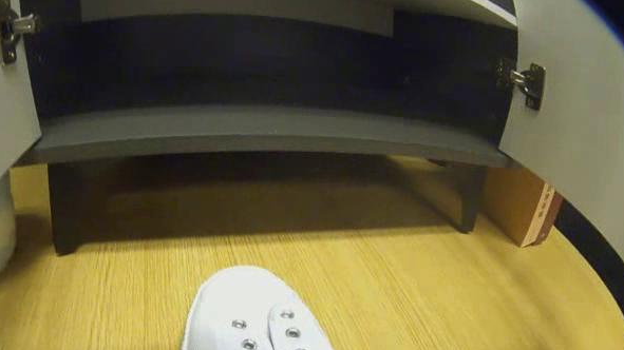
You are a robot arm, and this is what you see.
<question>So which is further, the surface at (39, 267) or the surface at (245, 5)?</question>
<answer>The surface at (245, 5).</answer>
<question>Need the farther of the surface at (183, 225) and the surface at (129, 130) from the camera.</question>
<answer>The surface at (183, 225).</answer>
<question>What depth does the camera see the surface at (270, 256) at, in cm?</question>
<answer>Approximately 29.4 cm.</answer>
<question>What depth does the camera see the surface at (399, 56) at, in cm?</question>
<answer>Approximately 54.7 cm.</answer>
